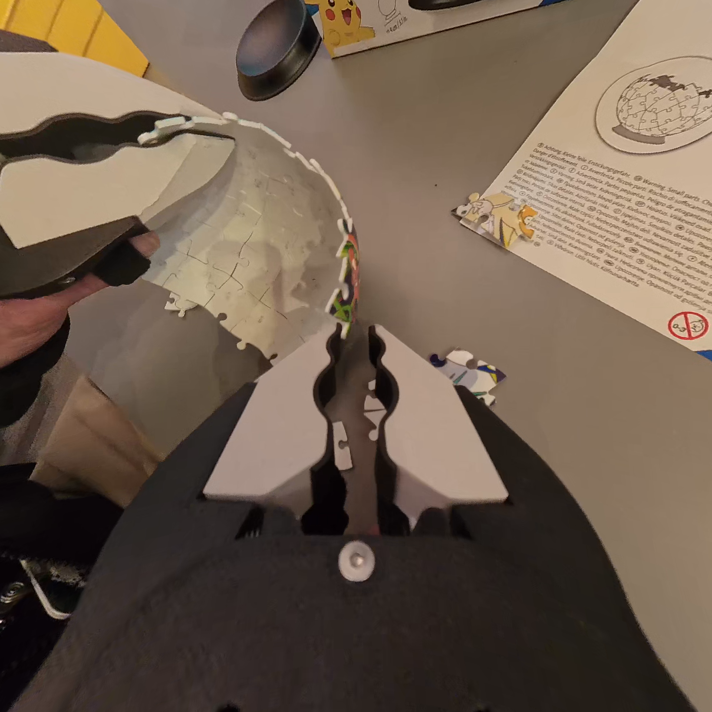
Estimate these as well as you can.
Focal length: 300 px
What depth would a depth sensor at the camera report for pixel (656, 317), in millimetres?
About 129 millimeters.
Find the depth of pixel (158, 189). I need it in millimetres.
121 millimeters or so.
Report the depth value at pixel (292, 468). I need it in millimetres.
Close to 69 millimeters.
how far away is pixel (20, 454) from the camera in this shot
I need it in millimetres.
That's 1662 millimeters.
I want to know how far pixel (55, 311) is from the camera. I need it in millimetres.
Depth: 145 millimeters.
